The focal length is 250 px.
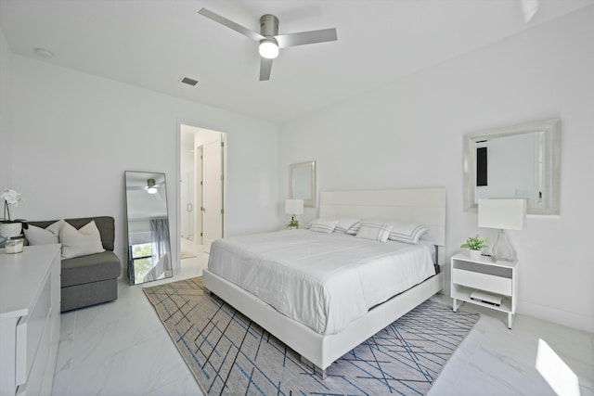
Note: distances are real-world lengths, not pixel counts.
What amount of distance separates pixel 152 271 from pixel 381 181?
3.63 meters

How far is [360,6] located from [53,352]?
11.5ft

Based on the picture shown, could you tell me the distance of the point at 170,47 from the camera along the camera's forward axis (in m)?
2.85

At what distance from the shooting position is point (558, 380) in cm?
168

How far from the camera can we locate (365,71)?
3.38 meters

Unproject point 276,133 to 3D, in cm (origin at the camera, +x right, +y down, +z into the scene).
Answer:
(-47, -147, 575)

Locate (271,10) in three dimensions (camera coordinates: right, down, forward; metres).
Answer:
(-0.23, -1.69, 2.29)

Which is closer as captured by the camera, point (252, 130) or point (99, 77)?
point (99, 77)

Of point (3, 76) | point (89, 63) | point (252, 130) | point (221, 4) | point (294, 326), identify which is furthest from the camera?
point (252, 130)

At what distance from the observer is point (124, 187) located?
3789 millimetres

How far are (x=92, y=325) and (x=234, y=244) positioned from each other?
4.77 feet

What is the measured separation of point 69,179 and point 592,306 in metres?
5.90

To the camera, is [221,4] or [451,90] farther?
[451,90]

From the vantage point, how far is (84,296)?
2.67 m

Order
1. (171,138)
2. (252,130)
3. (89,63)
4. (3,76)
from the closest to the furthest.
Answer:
(3,76) → (89,63) → (171,138) → (252,130)

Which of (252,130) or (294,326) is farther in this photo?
(252,130)

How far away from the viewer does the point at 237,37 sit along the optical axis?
267cm

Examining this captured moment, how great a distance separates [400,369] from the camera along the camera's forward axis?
5.90ft

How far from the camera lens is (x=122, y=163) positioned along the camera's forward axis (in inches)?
149

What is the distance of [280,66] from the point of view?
3.24 m

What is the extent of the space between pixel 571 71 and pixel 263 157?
456cm

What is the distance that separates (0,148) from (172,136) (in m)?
1.96

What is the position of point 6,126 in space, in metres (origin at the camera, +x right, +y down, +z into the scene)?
(-3.21, -0.79, 2.80)
